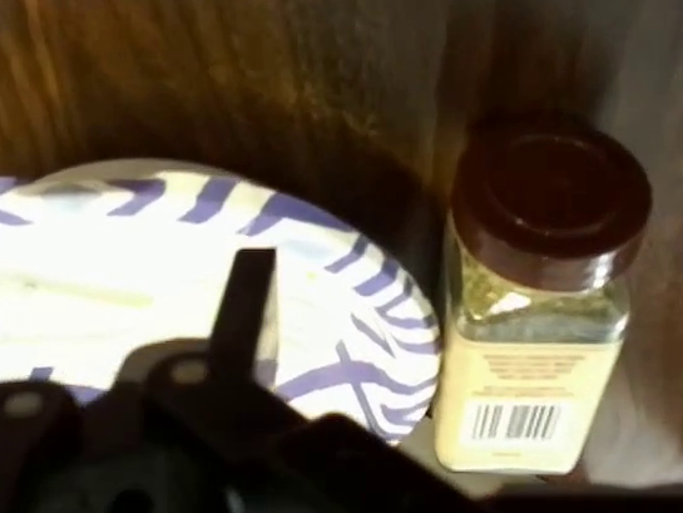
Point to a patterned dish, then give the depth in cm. column 208, row 203, 19.1 centimetres
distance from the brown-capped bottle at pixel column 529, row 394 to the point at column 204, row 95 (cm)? ~11.1 centimetres.
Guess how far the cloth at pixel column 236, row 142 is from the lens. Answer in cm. Cloth not found.
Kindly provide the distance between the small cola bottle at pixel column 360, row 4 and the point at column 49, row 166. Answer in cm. Not in view.
